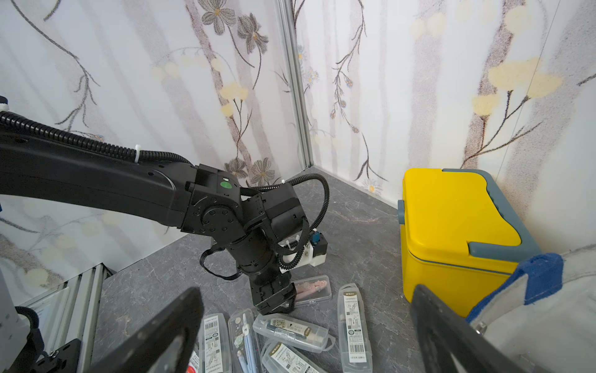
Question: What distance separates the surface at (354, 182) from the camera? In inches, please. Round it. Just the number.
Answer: 29

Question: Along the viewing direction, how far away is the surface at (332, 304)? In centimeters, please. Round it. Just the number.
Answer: 41

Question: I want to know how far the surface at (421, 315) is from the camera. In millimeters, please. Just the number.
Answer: 88

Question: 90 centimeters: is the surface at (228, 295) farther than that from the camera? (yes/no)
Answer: No

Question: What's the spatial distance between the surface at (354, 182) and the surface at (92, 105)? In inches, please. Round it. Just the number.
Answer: 29

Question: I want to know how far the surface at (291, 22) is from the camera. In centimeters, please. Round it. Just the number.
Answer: 67

